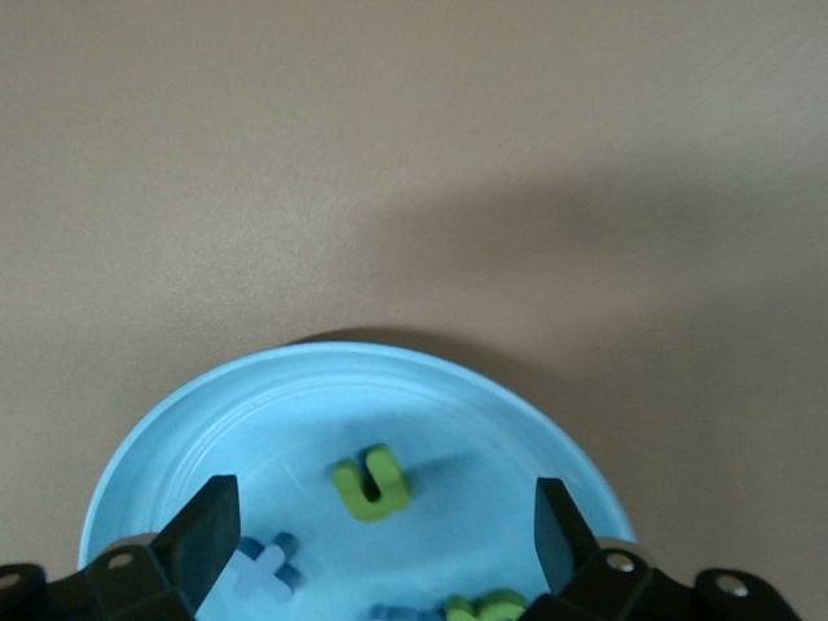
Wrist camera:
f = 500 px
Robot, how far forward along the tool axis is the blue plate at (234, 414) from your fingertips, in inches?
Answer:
Approx. 0.9 inches.
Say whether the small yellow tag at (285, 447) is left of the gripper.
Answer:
Not in frame.
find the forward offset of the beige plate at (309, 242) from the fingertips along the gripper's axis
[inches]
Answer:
No beige plate in this image.
